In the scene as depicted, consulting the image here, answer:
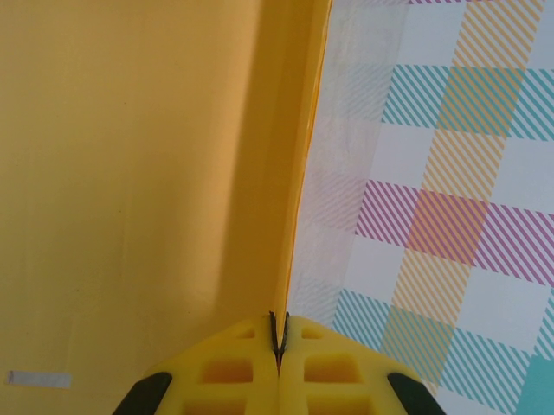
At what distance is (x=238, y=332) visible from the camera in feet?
0.262

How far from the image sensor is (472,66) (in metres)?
0.459

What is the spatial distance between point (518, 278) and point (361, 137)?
0.270 meters

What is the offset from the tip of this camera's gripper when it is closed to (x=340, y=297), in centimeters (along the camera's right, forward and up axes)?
(10.6, 44.6, -10.7)

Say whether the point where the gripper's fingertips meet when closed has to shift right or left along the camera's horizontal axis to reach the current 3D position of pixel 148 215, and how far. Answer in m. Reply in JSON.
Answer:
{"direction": "left", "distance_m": 0.071}

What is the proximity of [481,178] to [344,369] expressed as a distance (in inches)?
18.55

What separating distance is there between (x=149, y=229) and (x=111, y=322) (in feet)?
0.181

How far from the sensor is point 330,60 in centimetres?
31.3

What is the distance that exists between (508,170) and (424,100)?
0.146 m

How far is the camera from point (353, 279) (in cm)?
53.0

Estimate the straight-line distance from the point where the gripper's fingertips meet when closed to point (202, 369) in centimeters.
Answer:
3.0

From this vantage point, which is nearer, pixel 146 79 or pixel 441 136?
pixel 146 79

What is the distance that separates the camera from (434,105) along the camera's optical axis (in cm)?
47.9

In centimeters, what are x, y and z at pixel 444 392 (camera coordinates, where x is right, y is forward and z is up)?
(23.9, 46.9, -25.6)

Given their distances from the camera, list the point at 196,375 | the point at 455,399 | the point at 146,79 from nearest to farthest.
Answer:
the point at 196,375
the point at 146,79
the point at 455,399

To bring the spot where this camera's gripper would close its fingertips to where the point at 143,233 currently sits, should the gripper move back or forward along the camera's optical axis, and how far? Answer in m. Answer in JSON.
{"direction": "forward", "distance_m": 0.096}

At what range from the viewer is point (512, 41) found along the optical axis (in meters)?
0.439

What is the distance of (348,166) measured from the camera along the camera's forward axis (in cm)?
42.9

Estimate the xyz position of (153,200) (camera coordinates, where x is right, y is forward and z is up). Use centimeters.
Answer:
(-6.6, 18.9, 0.5)

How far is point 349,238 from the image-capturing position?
20.04 inches

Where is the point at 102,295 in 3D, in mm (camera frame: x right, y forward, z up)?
(-93, 185, -48)

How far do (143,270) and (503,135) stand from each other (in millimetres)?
469

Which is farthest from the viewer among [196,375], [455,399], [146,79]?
[455,399]

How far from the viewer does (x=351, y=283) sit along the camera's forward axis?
0.531m

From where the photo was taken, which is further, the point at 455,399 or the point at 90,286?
the point at 455,399

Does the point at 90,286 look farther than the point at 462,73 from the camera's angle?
No

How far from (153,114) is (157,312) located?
0.111m
